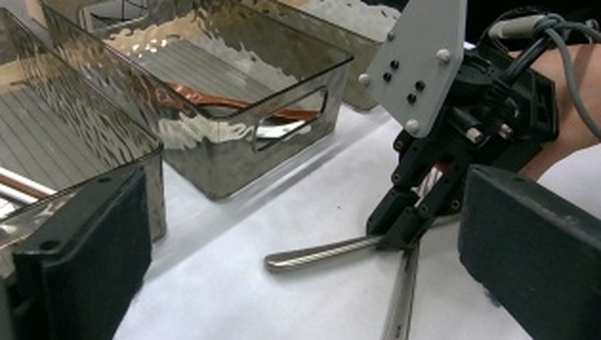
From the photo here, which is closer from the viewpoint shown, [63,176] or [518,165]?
[518,165]

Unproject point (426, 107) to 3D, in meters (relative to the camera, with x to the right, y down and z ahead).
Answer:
(0.058, -0.029, 0.195)

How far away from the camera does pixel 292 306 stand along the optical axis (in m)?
0.253

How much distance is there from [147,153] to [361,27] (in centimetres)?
40.1

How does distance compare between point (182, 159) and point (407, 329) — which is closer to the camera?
point (407, 329)

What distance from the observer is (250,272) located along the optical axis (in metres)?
0.266

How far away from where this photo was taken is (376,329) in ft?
0.822

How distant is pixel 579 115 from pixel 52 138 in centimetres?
36.6

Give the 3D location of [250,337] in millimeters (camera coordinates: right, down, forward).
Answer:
(-28, 94, 235)

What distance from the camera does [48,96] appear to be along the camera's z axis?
0.351m

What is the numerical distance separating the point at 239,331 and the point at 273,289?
0.114ft

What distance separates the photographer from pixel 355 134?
396mm

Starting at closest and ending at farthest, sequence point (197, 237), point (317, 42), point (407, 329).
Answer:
point (407, 329), point (197, 237), point (317, 42)

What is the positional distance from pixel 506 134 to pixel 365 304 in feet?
0.422

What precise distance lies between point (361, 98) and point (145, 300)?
278 mm

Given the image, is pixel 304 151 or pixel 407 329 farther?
pixel 304 151

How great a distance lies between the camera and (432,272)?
287 mm

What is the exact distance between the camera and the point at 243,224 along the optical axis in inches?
11.61

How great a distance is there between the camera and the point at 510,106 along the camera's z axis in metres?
0.204

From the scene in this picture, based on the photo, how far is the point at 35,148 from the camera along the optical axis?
32.0 cm

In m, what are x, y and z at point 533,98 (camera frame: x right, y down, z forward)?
(0.113, -0.035, 0.208)

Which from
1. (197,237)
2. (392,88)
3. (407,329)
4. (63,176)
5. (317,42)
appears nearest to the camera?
(392,88)

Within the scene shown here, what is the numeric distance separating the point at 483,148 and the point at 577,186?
215mm
